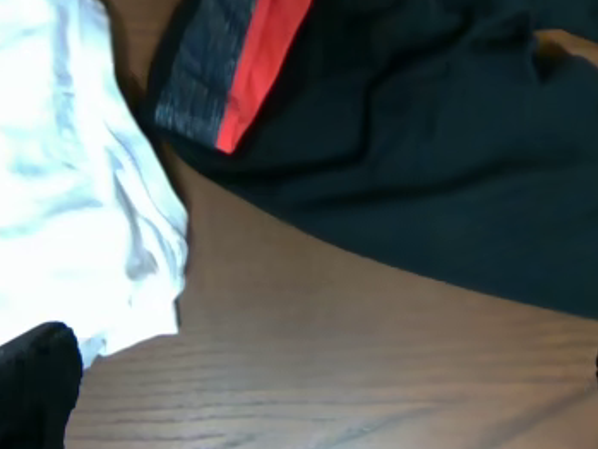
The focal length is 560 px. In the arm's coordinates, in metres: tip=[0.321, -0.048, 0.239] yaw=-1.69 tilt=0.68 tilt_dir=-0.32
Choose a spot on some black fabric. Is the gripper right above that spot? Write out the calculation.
Black fabric: at (449, 146)
Where the gripper would land: (274, 291)
Offset right in the image ≈ 0.110 m
Offset up in the image ≈ 0.092 m
Image right, in the arm's axes = (cos(yaw), sin(yaw)) = (cos(-1.69), sin(-1.69)) = (-0.119, -0.993)
Image up, in the arm's axes = (-sin(yaw), cos(yaw)) = (0.993, -0.119)
Move = offset right × image right + offset up × image up = 0.110 × (-0.119, -0.993) + 0.092 × (0.993, -0.119) = (0.078, -0.120) m
New position = tip + move = (0.321, -0.048) + (0.078, -0.120) = (0.399, -0.168) m
Distance to move = √(0.078² + (-0.120)²) = 0.143 m
Lined up (within 0.02 m)? 0.143 ≥ 0.02, so no
